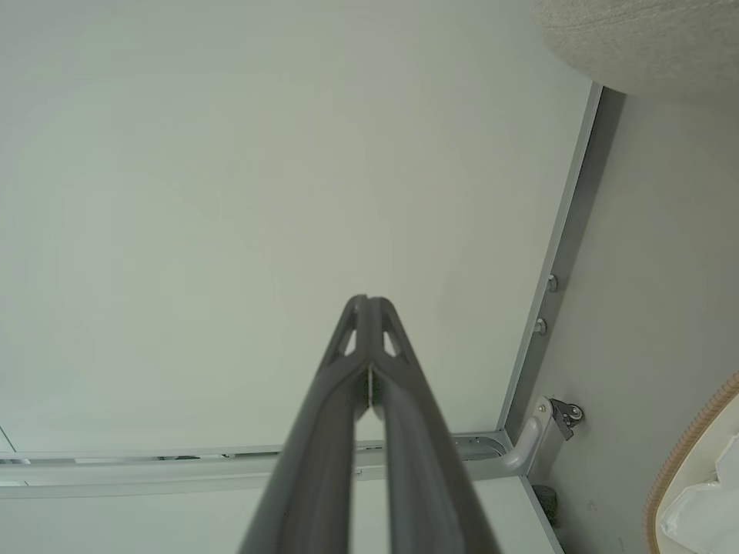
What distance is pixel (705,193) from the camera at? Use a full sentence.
Looking through the camera, pixel (705,193) is about 49.1 centimetres away.
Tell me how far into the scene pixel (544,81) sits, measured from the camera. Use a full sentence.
From where the picture was taken, pixel (544,81) is about 57.6 centimetres away.
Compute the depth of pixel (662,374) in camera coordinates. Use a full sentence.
Along the camera's viewing axis, pixel (662,374) is 56.1 centimetres out.
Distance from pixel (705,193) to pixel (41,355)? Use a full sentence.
The direct distance between pixel (41,355) and pixel (705,193) works out to 110.4 centimetres.
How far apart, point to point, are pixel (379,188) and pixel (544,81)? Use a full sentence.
In the real scene, pixel (379,188) and pixel (544,81) are separated by 29.7 centimetres, point to point.
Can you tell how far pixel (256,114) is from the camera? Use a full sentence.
Looking through the camera, pixel (256,114) is about 54.9 centimetres away.
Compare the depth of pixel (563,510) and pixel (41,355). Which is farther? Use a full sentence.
Seen from the camera, of pixel (563,510) and pixel (41,355) the further one is pixel (563,510).
